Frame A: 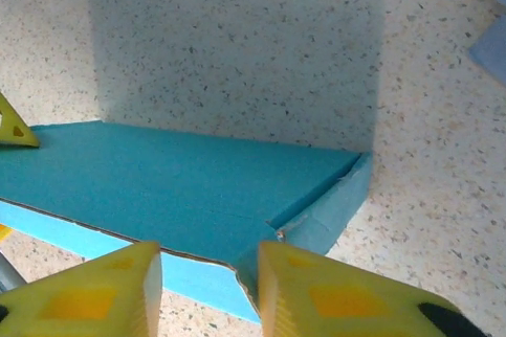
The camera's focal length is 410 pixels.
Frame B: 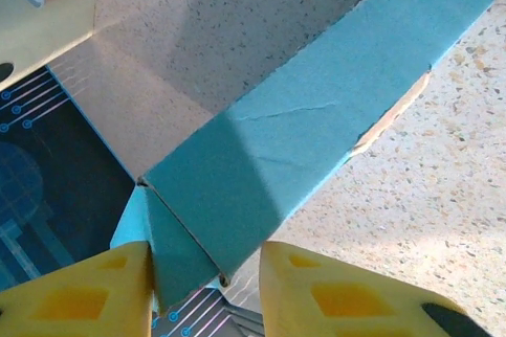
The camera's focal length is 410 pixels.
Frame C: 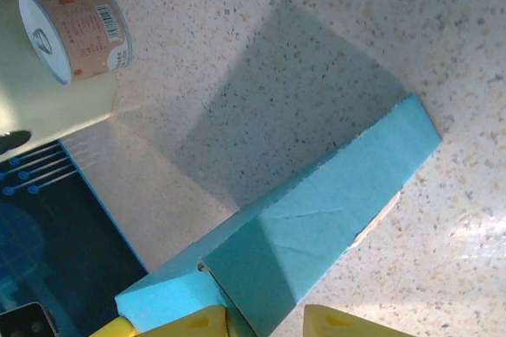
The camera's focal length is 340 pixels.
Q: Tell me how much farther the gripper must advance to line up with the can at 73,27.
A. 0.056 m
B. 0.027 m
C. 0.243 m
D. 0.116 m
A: C.
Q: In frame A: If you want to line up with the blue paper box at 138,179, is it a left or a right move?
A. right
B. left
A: B.
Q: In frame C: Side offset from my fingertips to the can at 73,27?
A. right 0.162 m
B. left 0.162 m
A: B.
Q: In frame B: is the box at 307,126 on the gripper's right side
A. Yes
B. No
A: A.
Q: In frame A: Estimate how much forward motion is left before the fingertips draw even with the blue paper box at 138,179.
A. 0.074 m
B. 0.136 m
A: A.
